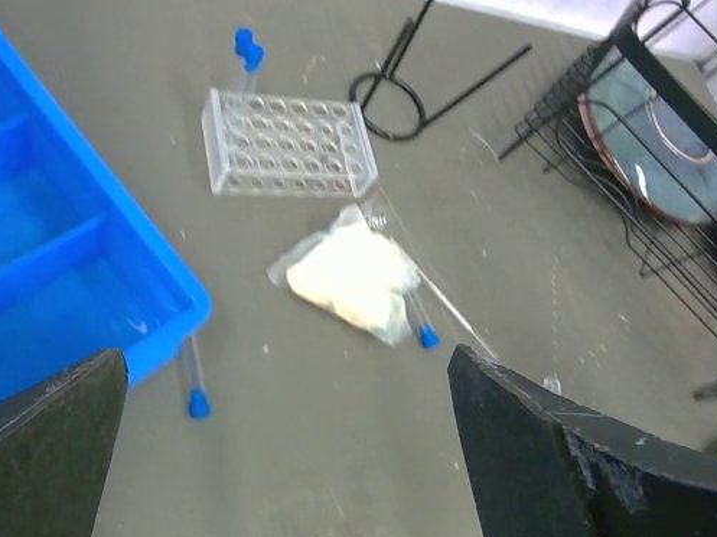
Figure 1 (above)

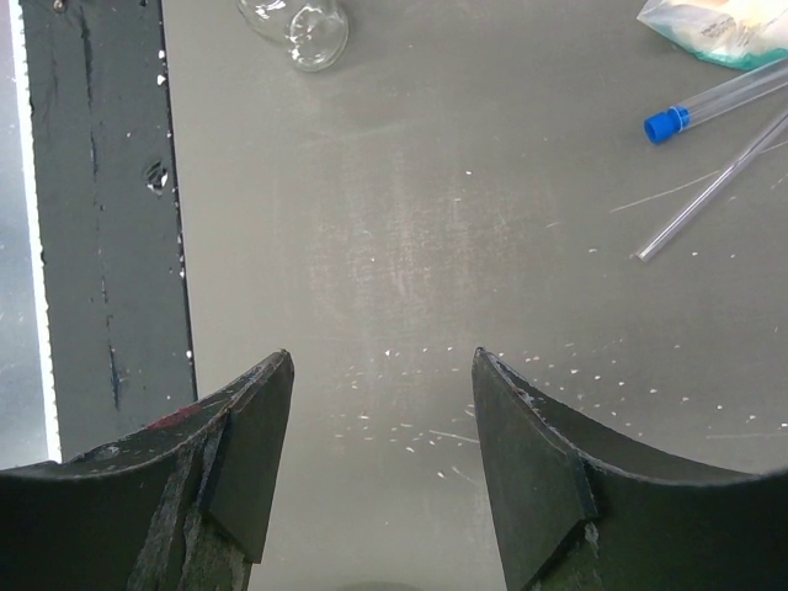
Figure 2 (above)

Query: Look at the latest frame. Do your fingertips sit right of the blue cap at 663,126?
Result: No.
